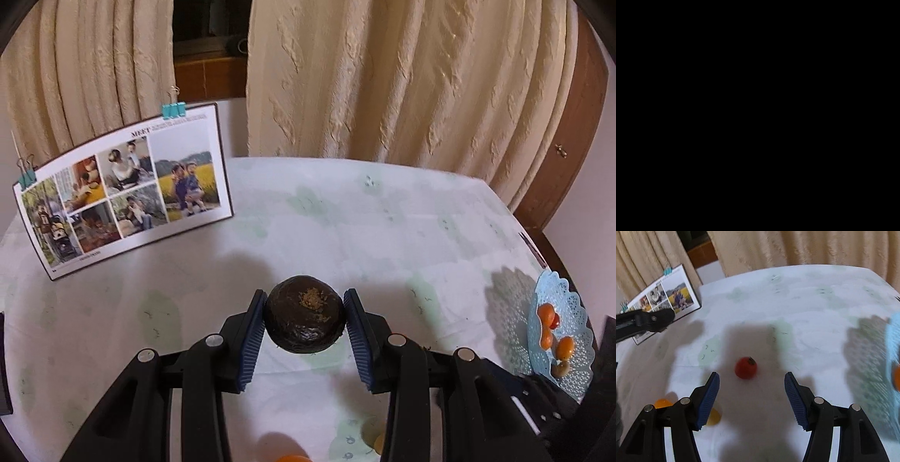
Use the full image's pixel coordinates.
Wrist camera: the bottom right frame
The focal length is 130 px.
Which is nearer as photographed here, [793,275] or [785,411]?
[785,411]

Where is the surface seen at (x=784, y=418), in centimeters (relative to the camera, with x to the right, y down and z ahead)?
(3.0, 7.8, 12.8)

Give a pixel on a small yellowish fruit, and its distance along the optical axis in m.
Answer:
(714,417), 0.131 m

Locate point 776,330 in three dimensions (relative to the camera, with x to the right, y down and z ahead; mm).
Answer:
(30, -26, 215)

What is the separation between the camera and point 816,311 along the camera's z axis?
0.725 feet

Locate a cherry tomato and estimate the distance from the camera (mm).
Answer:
(746, 368), 157 mm

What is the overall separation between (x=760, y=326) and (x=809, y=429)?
0.613 ft

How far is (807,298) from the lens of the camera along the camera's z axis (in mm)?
250

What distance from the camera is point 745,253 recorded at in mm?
497

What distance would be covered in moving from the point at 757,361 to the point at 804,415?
0.123m

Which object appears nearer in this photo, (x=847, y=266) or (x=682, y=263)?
(x=847, y=266)

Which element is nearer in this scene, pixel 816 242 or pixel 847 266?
pixel 847 266

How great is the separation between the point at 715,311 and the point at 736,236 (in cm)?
42.4

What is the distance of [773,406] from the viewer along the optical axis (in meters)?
0.140

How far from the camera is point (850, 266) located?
0.305 metres

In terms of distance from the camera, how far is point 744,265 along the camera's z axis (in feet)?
1.817

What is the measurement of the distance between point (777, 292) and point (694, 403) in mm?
283

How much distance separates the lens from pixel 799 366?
0.165 metres

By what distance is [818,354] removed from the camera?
0.550 ft
